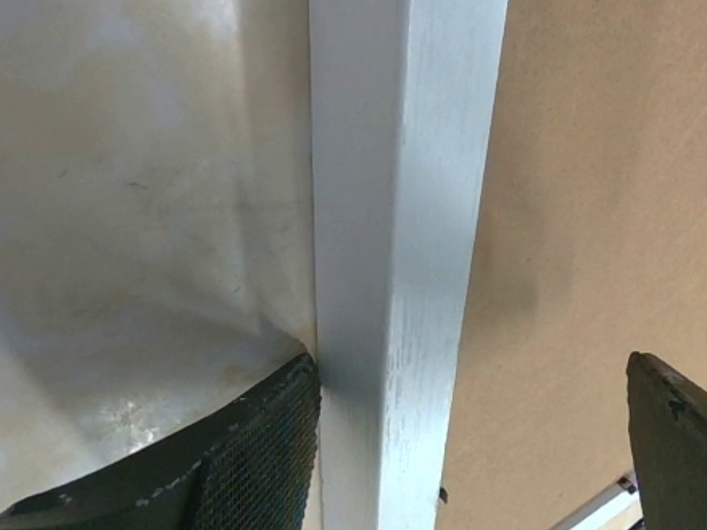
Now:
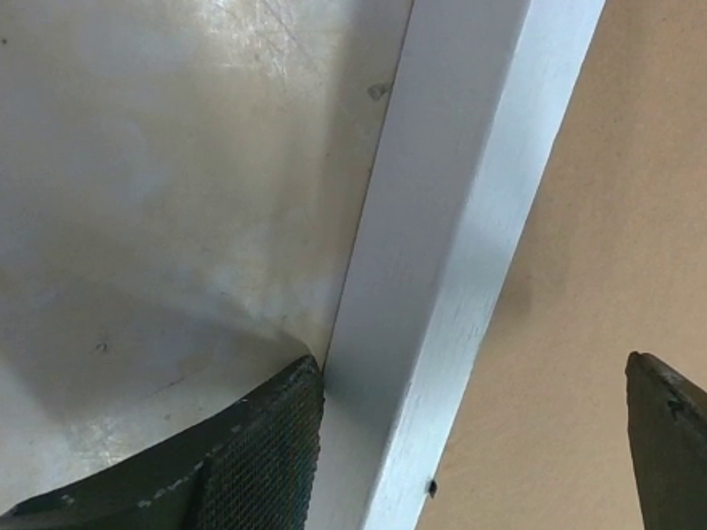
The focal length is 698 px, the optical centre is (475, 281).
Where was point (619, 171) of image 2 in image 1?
out of view
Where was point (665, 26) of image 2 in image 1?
out of view
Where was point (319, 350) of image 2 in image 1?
moved
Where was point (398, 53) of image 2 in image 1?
out of view
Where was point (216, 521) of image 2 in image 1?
on the gripper
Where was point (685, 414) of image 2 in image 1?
on the gripper
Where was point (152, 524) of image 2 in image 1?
on the gripper
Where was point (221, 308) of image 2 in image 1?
moved
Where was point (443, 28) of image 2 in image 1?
out of view
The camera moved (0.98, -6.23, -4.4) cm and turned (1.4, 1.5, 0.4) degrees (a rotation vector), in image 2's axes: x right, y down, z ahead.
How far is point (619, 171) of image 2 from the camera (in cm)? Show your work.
Same point in image 1: out of view, so can't triangulate
Depth by eye ≈ 16.1 cm
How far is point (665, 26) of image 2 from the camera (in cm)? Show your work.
Same point in image 1: out of view, so can't triangulate
Depth by eye ≈ 14.4 cm
